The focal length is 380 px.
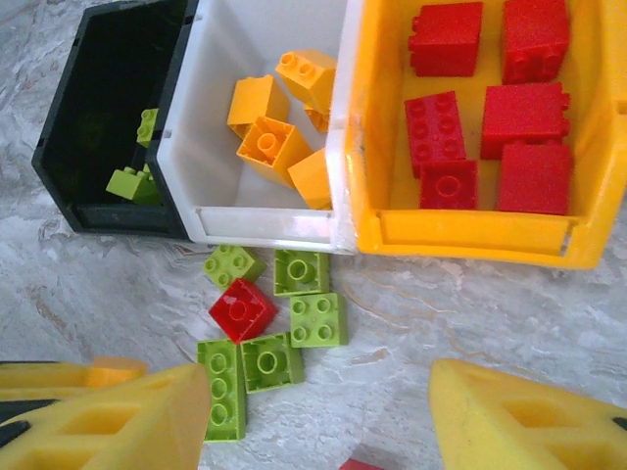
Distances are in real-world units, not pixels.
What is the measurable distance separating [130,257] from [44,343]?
0.111m

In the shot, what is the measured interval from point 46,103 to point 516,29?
0.478 meters

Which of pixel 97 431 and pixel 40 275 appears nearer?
pixel 97 431

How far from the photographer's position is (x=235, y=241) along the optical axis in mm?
256

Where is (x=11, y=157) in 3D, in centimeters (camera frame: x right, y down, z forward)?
(-34.4, -8.9, 42.9)

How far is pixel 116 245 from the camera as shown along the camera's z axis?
33.6 cm

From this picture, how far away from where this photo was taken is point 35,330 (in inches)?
13.46

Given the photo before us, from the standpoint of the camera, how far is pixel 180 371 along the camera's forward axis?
8.5cm

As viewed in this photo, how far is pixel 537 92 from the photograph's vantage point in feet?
0.689

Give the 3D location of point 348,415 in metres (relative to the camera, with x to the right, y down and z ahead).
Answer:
(0.020, 0.109, 0.231)

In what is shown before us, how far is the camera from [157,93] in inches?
14.38

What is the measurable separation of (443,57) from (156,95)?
0.867ft

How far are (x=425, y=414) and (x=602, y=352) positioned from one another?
9.8 centimetres

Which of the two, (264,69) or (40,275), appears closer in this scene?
(264,69)

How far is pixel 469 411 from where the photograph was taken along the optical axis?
0.071m

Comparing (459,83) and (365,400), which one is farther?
(459,83)

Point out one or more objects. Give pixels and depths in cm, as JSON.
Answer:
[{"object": "red brick", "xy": [242, 309], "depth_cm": 25.4}, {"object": "black bin", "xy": [59, 162], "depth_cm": 29.1}]

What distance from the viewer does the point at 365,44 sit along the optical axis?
20.4 centimetres
